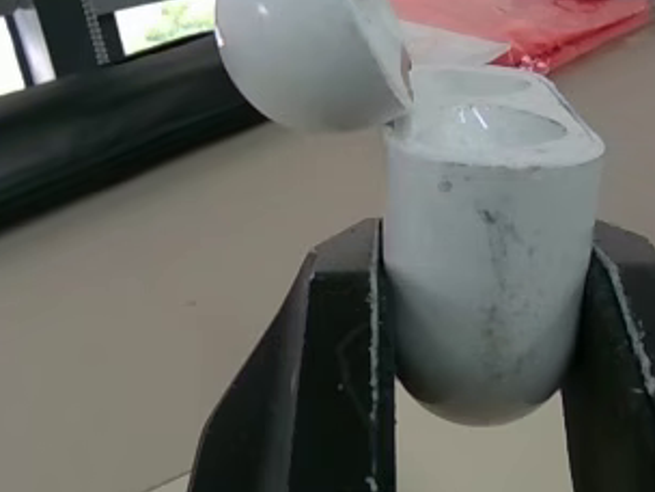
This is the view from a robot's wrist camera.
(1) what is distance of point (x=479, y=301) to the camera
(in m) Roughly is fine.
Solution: The camera is 0.07 meters from point (x=479, y=301).
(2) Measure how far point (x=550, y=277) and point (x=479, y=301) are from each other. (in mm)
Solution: Around 7 millimeters.
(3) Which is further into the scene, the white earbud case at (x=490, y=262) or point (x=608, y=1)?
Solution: Point (x=608, y=1) is the farther one.
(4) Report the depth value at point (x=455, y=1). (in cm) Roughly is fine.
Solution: The camera is 56 centimeters from point (x=455, y=1).
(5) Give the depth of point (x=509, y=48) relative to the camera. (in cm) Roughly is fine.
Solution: 47 centimeters or so.
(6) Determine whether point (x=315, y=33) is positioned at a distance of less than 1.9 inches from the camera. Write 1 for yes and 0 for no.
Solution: 0
